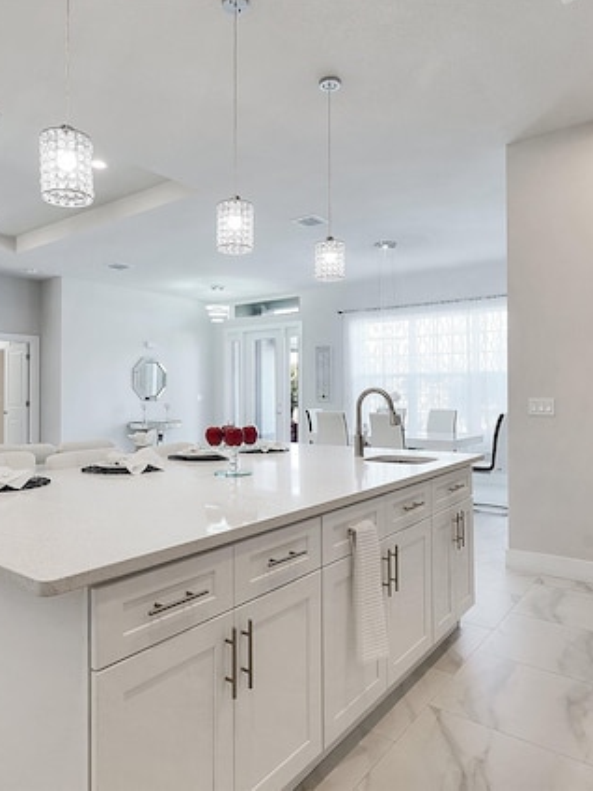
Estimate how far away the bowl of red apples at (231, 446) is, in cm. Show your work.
Endpoints: (230, 424), (230, 477)
Physical size ≈ 22.5 cm
Size in pixels = 477 - 424 = 53 px
Focal length ≈ 550 px
Distance = focal length · physical size / size in pixels = 550 · 22.5 / 53 = 233.5 cm
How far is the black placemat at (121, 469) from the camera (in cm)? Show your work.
Endpoints: (81, 469), (160, 471)
Physical size ≈ 33.7 cm
Size in pixels = √((160 - 81)² + (471 - 469)²) = 79 px
Distance = focal length · physical size / size in pixels = 550 · 33.7 / 79 = 234.6 cm
